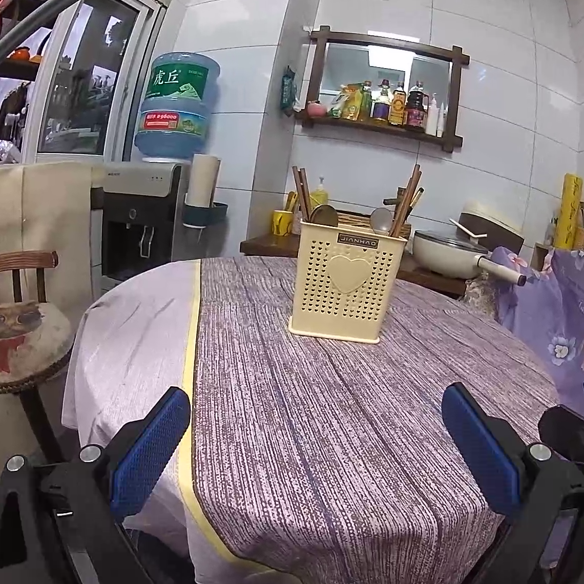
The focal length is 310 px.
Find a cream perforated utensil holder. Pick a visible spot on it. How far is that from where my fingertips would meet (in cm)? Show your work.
Where the fingertips would meet: pixel (315, 379), depth ≈ 13.1 cm
Cream perforated utensil holder: pixel (347, 267), depth ≈ 40.0 cm
Forward = object depth - fingertip depth = 40.0 - 13.1 = 26.9 cm
Right of the fingertips ≈ 4.1 cm
Down from the fingertips ≈ -7.4 cm
Straight-line distance = √(forward² + right² + down²) = √(26.9² + 4.1² + (-7.4)²) = 28.2 cm
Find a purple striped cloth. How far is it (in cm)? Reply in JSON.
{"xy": [330, 473], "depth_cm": 20.9}
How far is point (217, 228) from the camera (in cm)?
112.5
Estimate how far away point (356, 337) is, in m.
0.437
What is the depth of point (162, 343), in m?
0.340
